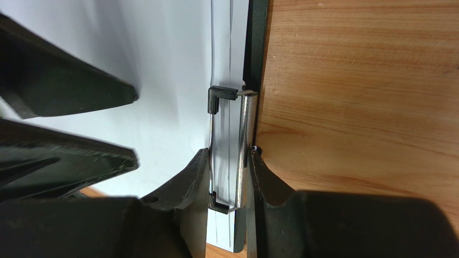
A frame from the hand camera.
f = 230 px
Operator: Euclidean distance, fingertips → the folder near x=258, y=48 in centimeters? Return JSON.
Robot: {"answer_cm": 6.8}
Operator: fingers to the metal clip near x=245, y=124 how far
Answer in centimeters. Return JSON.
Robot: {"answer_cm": 2.6}
